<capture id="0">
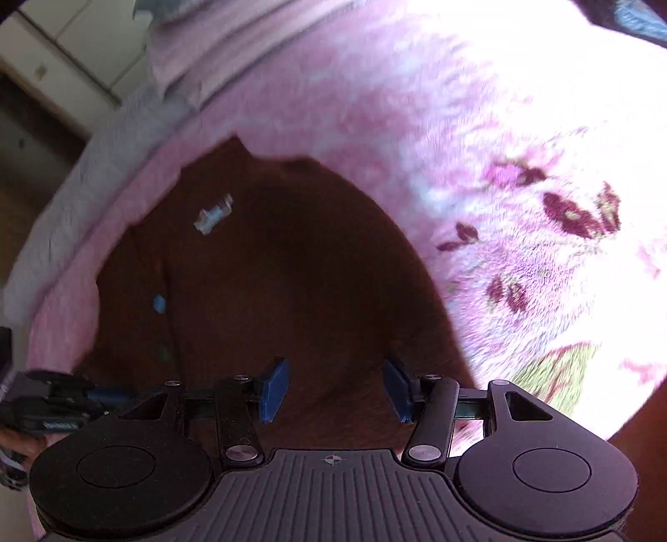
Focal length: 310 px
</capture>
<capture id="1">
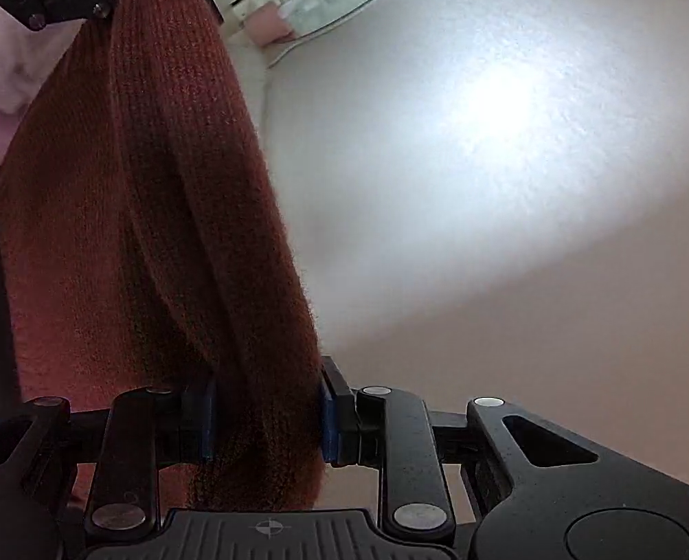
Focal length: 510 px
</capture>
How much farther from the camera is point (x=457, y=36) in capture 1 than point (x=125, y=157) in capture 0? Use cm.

54.4 cm

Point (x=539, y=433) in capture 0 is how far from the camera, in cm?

5.4 cm

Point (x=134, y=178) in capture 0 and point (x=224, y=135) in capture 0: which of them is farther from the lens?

point (x=134, y=178) in capture 0

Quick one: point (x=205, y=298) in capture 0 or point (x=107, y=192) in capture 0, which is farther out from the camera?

point (x=107, y=192) in capture 0

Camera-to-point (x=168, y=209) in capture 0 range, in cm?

42.3 cm

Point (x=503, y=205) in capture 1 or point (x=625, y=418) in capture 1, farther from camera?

point (x=503, y=205) in capture 1

